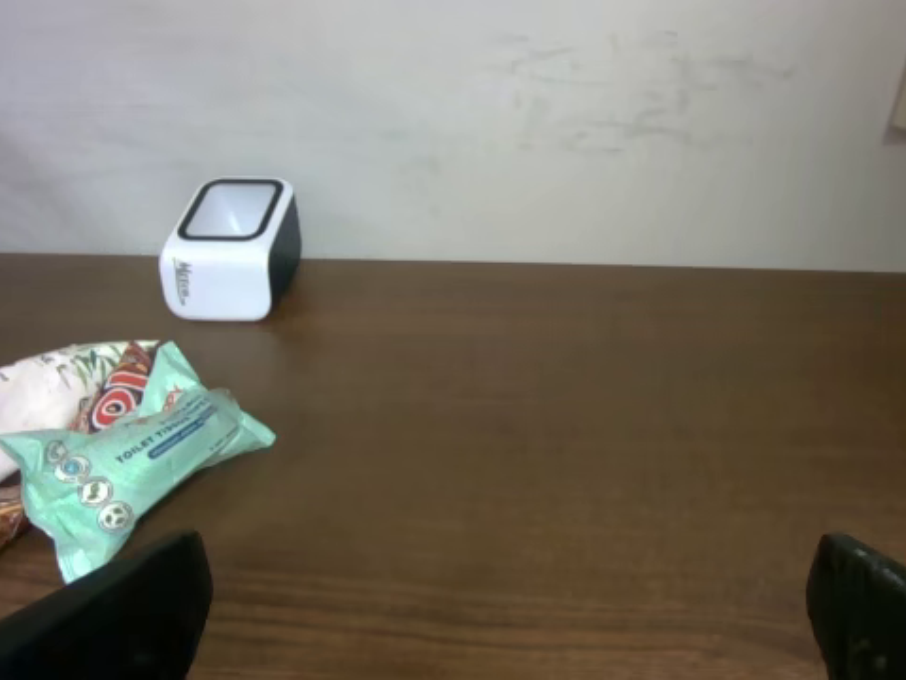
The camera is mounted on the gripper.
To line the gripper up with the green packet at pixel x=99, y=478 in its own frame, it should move 196 millimetres to the left and 111 millimetres down.
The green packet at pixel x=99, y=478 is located 278 millimetres from the end effector's fingertips.
